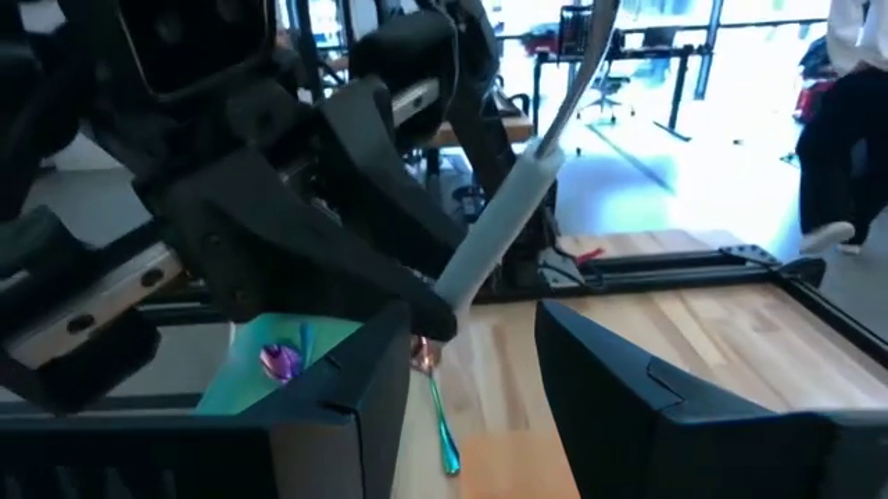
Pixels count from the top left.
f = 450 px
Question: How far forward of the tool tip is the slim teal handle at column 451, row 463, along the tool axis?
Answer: Along the tool axis, the slim teal handle at column 451, row 463 sits beyond the tool tip by 225 mm.

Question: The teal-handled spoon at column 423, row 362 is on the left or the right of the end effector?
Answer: Measured against the claw, the teal-handled spoon at column 423, row 362 lies left.

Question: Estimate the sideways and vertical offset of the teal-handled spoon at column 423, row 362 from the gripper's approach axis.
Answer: To center the teal-handled spoon at column 423, row 362 on the tool axis, the gripper moves 32 mm to the left and 261 mm down.

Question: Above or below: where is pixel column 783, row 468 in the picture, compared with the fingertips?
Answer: Pixel column 783, row 468 appears below the fingertips in the picture.

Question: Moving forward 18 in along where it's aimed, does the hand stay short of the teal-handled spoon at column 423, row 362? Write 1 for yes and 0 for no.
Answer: 0

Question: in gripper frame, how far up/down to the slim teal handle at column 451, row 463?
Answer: The up/down offset of the slim teal handle at column 451, row 463 from the tool axis, in the gripper's frame, is 279 mm down.

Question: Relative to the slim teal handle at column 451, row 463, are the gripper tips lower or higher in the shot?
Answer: In the shot, the gripper tips appear higher than the slim teal handle at column 451, row 463.

